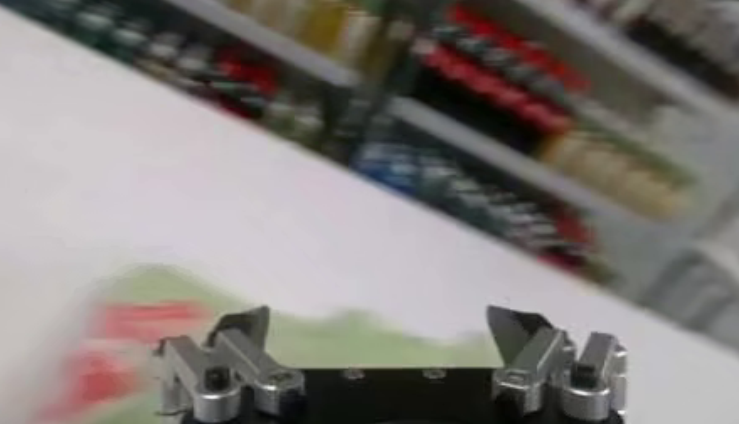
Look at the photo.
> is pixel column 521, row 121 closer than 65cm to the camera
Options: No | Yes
No
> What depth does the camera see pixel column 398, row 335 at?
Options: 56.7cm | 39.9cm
39.9cm
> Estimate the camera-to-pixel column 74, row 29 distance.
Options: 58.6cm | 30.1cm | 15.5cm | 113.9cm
113.9cm
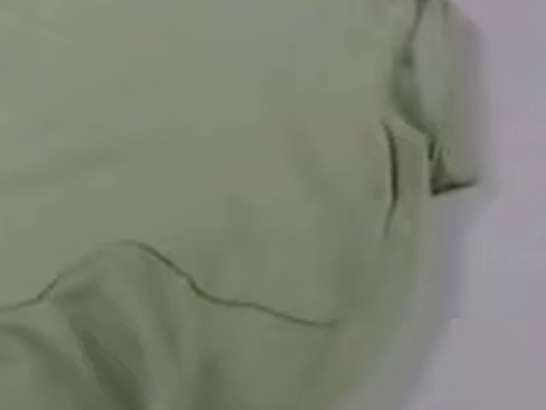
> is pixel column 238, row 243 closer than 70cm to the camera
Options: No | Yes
Yes
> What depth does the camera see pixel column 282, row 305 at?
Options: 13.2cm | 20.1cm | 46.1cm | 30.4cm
30.4cm
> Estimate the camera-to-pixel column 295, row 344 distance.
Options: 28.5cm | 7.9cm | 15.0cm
28.5cm
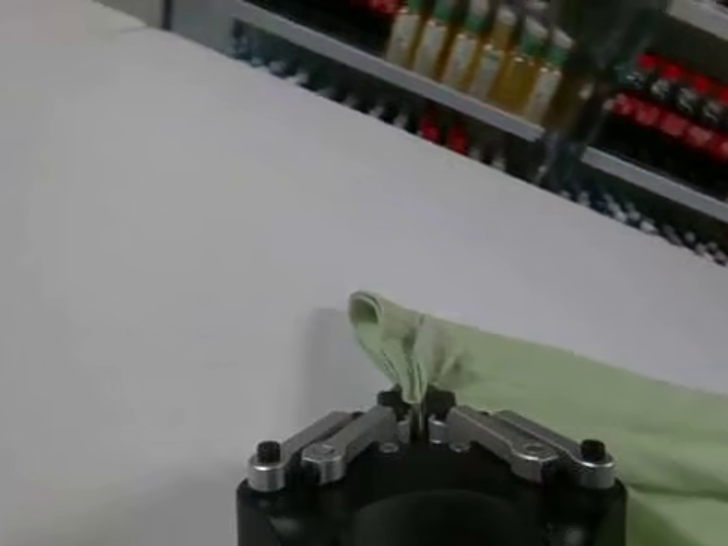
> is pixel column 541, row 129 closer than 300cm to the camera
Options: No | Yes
Yes
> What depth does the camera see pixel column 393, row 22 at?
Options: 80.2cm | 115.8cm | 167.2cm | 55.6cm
115.8cm
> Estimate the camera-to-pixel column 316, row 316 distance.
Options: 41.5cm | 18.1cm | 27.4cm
27.4cm
